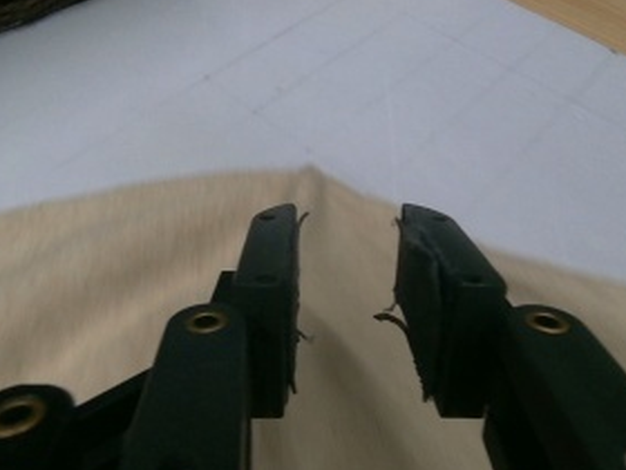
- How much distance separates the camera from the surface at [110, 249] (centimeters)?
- 15.7cm
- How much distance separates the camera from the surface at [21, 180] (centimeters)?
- 17.1cm
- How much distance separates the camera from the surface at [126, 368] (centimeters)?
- 13.6cm
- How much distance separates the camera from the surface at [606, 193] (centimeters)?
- 18.0cm
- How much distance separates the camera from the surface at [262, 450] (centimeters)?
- 12.1cm
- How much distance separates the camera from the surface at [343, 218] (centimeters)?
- 16.2cm
